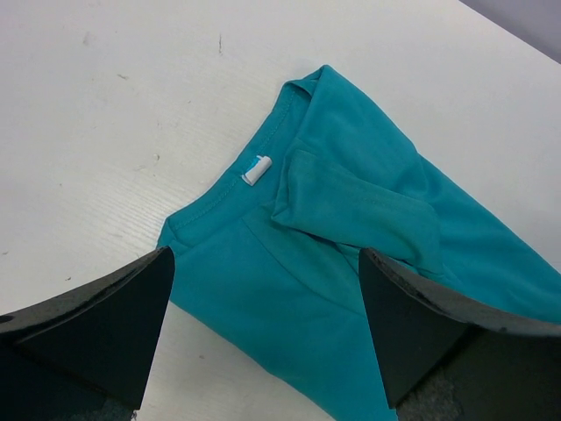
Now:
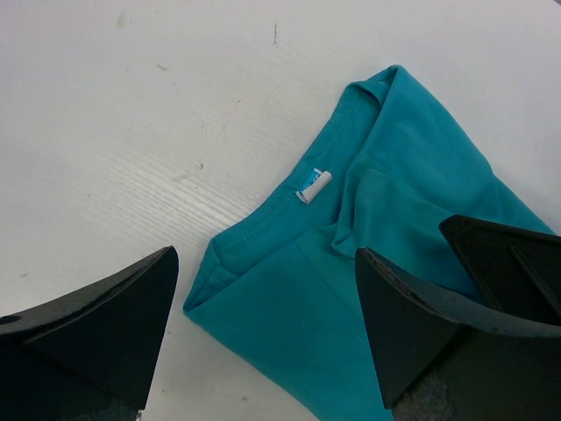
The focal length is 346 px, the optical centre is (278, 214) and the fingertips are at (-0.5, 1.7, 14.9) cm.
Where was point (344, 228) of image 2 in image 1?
[281, 202]
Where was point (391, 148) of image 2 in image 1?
[322, 134]
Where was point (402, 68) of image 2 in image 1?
[329, 67]
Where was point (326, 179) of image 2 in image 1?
[266, 163]
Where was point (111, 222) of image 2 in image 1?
[81, 206]
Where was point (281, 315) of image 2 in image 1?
[231, 280]
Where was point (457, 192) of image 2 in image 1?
[384, 169]
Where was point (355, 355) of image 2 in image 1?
[301, 315]
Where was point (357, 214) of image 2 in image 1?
[290, 188]
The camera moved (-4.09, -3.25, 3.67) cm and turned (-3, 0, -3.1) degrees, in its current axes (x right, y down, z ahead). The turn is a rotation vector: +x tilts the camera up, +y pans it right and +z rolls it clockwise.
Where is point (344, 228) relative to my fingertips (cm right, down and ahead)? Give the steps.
Match in image 1: (281, 202)
Lens distortion: small
Corrected for the turn = (281, 202) rotated by (3, 0, 3.1) degrees = (282, 184)
Disparity in x = 282 - 344 = -62 px
Pixels from centre = 282 - 278 = 4 px
Depth = (focal length × move right - pixels from centre × move ahead) / disparity = (346 × (-4.09) - 4 × 3.67) / (-62) = (-1415.14 - 14.68) / (-62) = -1429.82 / (-62) = 23.1 cm
Right of the camera = (x - centre x) × depth / focal length = (344 - 278) × 23.1 / 346 = 4.4 cm
Down from the camera = (y - centre y) × depth / focal length = (228 - 214) × 23.1 / 346 = 0.9 cm
From the fingertips = (right, down, depth) - fingertips = (4.4, 0.9, 23.1) - (-0.5, 1.7, 14.9) = (4.9, -0.8, 8.2) cm
Between the fingers? no
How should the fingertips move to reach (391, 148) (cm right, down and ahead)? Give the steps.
Match in image 1: (322, 134)
Lens distortion: small
Corrected for the turn = (322, 134) rotated by (3, 0, 3.1) degrees = (327, 117)
Disparity in x = 327 - 391 = -64 px
Pixels from centre = 327 - 278 = 49 px
Depth = (focal length × move right - pixels from centre × move ahead) / disparity = (346 × (-4.09) - 49 × 3.67) / (-64) = (-1415.14 - 179.83) / (-64) = -1594.97 / (-64) = 24.9 cm
Right of the camera = (x - centre x) × depth / focal length = (391 - 278) × 24.9 / 346 = 8.1 cm
Down from the camera = (y - centre y) × depth / focal length = (148 - 214) × 24.9 / 346 = -4.7 cm
From the fingertips = (right, down, depth) - fingertips = (8.1, -4.7, 24.9) - (-0.5, 1.7, 14.9) = (8.6, -6.4, 10.0) cm
Between the fingers? no
